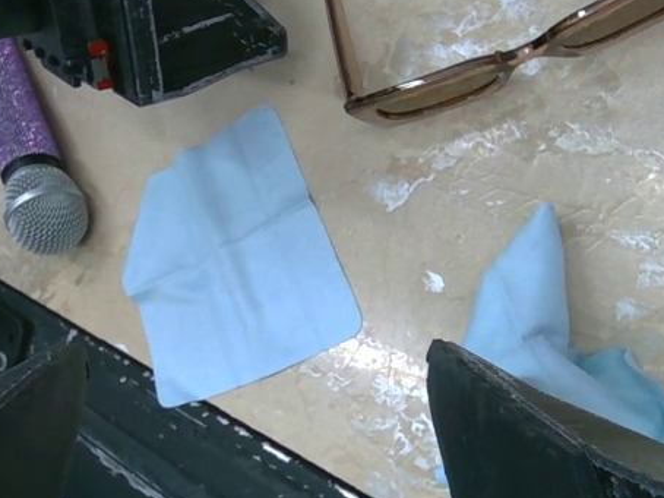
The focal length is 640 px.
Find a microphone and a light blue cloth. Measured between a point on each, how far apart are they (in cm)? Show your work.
Microphone: at (46, 202), depth: about 37.9 cm
Light blue cloth: at (234, 283), depth: about 34.9 cm
Offset in the image plane: about 12.4 cm
Depth offset = 37.9 - 34.9 = 3.0 cm
Straight-line distance = sqrt(offset in the image plane^2 + depth offset^2) = sqrt(12.4^2 + 3.0^2) = 12.8 cm
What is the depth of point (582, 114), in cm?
25.5
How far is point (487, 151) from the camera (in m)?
0.275
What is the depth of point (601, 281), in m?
0.251
